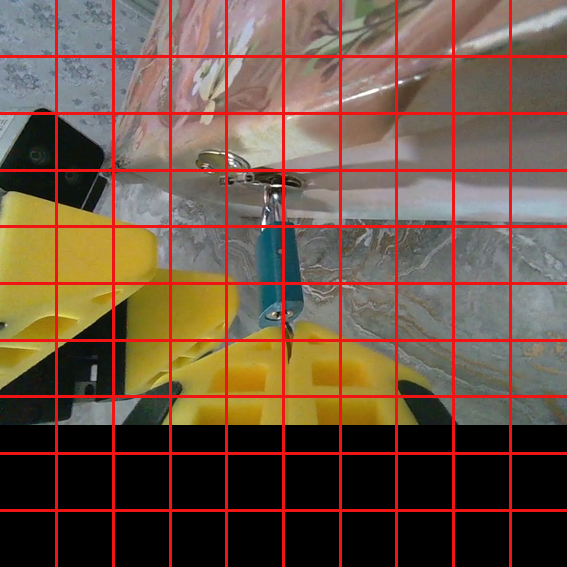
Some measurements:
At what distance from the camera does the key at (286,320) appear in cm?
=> 9.4 centimetres
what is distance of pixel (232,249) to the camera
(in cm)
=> 22.8 centimetres
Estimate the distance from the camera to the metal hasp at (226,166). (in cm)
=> 9.9 centimetres
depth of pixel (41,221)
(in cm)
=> 8.6 centimetres
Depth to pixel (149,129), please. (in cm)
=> 13.1 centimetres
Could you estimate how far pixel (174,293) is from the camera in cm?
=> 15.2 centimetres
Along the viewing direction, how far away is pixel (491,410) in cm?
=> 9.9 centimetres
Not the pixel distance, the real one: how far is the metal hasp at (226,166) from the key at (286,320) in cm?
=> 4.6 centimetres
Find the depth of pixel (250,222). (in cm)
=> 22.1 centimetres
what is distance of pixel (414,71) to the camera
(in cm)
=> 4.7 centimetres
